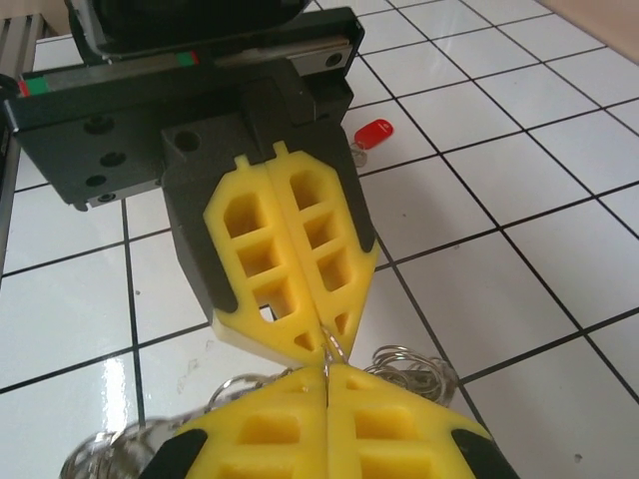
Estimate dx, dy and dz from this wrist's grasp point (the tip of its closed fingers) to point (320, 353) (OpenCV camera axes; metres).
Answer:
(-0.002, -0.004, 0.016)

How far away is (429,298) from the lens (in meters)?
0.295

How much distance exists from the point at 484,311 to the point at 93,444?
274 mm

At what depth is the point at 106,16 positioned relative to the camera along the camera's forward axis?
9.0cm

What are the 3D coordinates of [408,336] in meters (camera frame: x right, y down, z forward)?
(0.063, 0.066, 0.278)

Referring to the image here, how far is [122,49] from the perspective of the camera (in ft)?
0.322

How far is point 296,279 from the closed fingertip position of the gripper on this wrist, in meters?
0.030

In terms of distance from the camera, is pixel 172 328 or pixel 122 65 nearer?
pixel 122 65

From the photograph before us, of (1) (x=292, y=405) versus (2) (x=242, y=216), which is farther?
(2) (x=242, y=216)

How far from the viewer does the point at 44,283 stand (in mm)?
311

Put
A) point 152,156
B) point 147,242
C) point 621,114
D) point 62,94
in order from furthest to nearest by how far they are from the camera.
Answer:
point 621,114, point 147,242, point 152,156, point 62,94

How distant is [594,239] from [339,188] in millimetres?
303

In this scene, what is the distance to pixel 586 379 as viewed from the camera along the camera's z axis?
25.6 centimetres

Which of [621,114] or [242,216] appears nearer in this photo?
[242,216]

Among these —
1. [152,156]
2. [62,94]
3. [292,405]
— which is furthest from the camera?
[152,156]

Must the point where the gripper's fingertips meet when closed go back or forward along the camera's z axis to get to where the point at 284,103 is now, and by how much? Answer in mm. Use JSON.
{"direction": "forward", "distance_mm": 18}

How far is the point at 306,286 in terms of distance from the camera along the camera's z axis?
10.9cm

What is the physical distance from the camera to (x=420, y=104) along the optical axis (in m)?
0.436

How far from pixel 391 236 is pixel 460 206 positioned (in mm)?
72

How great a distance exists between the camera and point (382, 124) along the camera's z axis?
408mm

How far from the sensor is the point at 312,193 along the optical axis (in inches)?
4.66

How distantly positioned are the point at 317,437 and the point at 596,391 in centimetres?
27.0

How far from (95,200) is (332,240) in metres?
0.075

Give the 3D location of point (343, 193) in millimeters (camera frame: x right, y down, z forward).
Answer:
(7, -15, 116)

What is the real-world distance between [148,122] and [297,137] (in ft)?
0.130

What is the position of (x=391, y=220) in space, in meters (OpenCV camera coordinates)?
(0.063, -0.020, 0.340)

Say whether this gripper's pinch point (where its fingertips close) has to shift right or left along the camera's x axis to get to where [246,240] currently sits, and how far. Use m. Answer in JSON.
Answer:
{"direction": "left", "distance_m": 0.021}
